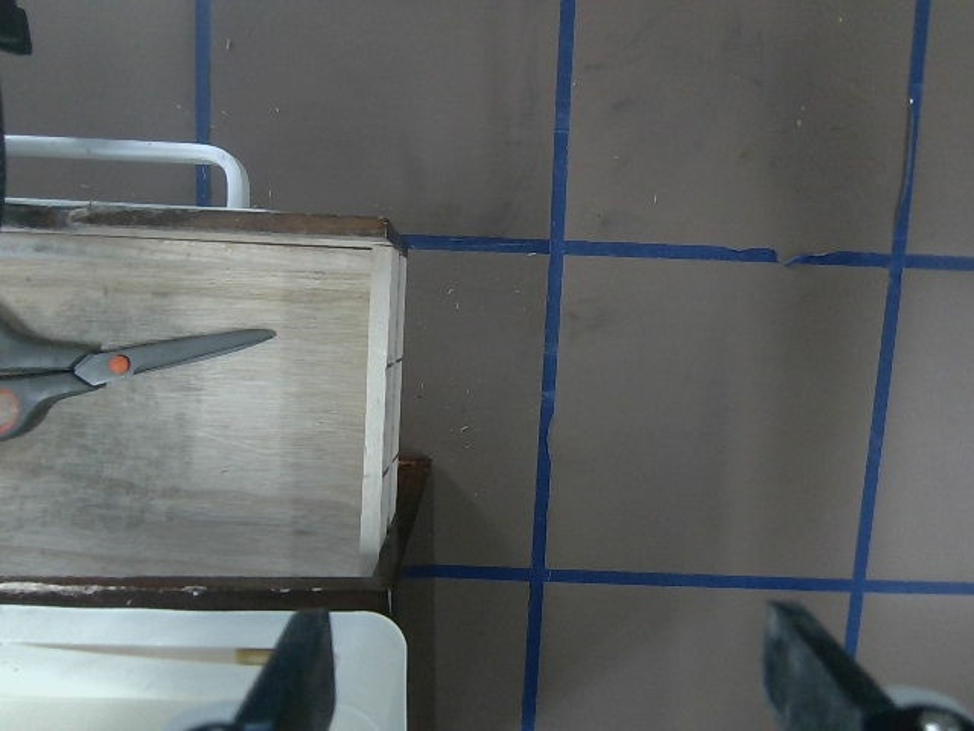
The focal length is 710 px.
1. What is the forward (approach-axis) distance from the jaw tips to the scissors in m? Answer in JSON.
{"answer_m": 0.212}
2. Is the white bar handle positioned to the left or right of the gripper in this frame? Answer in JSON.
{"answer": "left"}
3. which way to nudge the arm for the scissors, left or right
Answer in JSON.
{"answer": "left"}
